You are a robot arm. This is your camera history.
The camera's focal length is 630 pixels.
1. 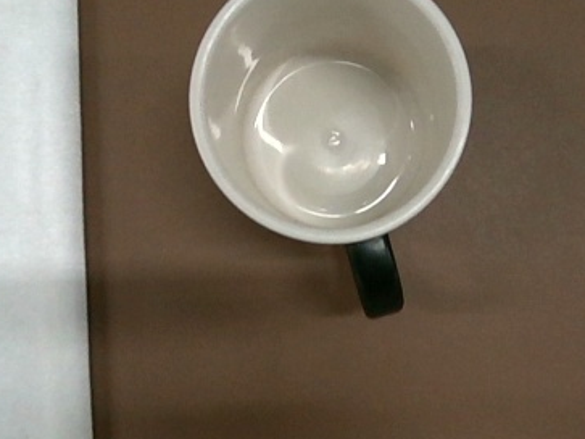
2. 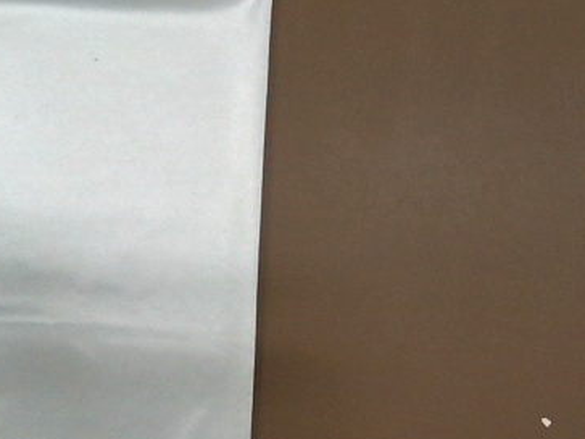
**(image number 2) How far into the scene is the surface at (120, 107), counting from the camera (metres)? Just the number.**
0.599

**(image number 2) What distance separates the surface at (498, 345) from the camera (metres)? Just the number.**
0.588

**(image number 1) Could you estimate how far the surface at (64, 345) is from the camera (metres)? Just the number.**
0.305

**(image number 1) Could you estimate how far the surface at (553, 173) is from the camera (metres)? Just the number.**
0.290

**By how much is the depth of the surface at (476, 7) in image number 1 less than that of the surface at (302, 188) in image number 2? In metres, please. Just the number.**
0.299

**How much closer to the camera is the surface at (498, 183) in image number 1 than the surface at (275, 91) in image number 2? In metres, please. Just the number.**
0.302

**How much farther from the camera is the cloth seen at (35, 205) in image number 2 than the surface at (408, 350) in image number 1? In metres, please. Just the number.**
0.310

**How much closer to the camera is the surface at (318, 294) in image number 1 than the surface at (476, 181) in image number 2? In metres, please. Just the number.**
0.289

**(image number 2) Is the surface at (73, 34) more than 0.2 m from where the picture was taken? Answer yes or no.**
yes

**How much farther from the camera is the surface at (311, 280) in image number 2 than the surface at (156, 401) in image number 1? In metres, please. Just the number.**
0.293

